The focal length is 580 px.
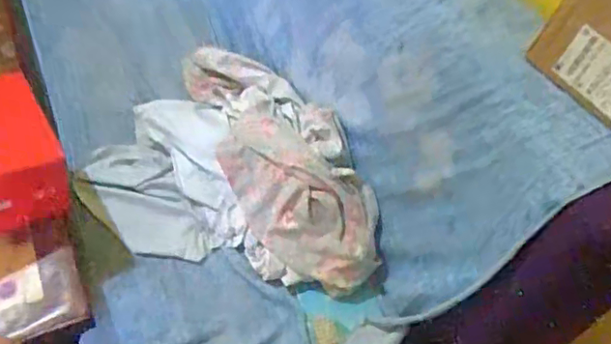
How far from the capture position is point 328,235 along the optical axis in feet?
3.58

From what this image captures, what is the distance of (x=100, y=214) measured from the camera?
1188mm

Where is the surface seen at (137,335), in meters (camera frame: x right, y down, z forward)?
(-0.298, 0.291, 1.034)

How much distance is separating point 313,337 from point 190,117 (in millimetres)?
550

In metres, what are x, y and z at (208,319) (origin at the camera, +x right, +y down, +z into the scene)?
(-0.178, 0.270, 1.064)

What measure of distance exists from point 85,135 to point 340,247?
27.90 inches

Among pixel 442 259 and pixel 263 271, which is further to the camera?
pixel 263 271

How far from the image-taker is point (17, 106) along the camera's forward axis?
40.82 inches

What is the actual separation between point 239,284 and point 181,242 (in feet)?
0.50

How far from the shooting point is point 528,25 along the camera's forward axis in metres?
0.86

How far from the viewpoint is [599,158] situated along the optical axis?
0.74 m

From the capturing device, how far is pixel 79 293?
1.01 m

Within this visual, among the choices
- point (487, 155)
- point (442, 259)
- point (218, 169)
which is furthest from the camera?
point (218, 169)

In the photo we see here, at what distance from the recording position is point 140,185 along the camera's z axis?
1233 millimetres

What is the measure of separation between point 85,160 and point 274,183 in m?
0.45

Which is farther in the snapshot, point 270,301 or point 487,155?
point 270,301

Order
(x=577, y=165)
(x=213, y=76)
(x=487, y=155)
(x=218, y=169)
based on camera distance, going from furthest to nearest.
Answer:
(x=213, y=76) → (x=218, y=169) → (x=487, y=155) → (x=577, y=165)

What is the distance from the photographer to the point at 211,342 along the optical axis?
1.03 m

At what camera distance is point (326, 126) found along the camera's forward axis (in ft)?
3.71

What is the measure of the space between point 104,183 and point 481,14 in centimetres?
83.6

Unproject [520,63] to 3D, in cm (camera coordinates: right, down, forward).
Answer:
(31.1, -15.7, 84.2)

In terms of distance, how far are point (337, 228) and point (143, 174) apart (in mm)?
445
